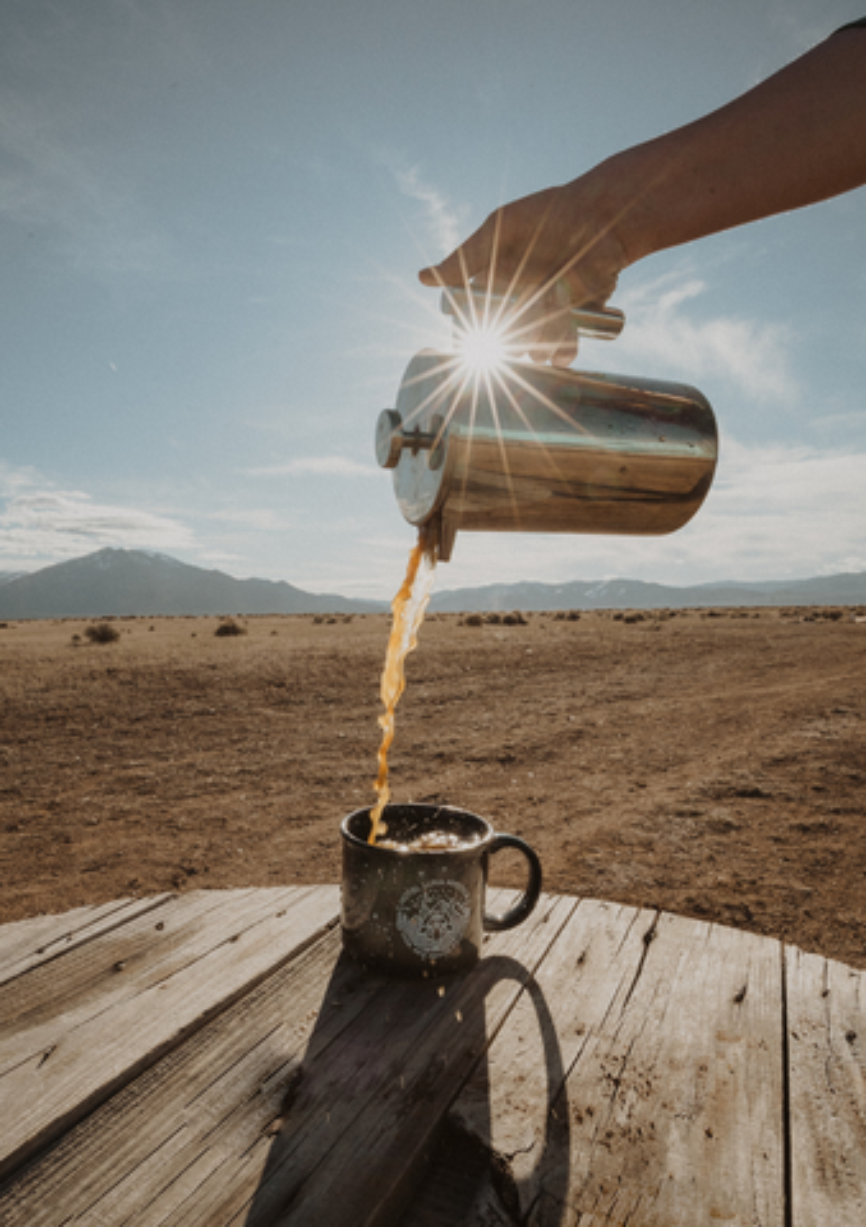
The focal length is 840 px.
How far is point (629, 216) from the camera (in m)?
0.414
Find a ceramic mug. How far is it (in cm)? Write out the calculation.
Pixel: (425, 890)
Opposite edges: (343, 913), (537, 860)
Size in pixels = √((537 − 343)² + (913 − 860)²) = 201 px
Physical size ≈ 12.1 cm
Distance = focal length × physical size / size in pixels = 840 × 12.1 / 201 = 50.6 cm
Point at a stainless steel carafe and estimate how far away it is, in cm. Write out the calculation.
Pixel: (545, 448)
Opposite edges: (376, 443), (716, 453)
Size in pixels = √((716 − 376)² + (453 − 443)²) = 340 px
Physical size ≈ 18.4 cm
Distance = focal length × physical size / size in pixels = 840 × 18.4 / 340 = 45.5 cm
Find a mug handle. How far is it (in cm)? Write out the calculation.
Pixel: (530, 888)
Opposite edges: (509, 926), (522, 842)
Size in pixels = √((522 − 509)² + (926 − 842)²) = 85 px
Physical size ≈ 5.7 cm
Distance = focal length × physical size / size in pixels = 840 × 5.7 / 85 = 56.3 cm
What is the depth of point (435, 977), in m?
0.515
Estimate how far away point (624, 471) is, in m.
0.464
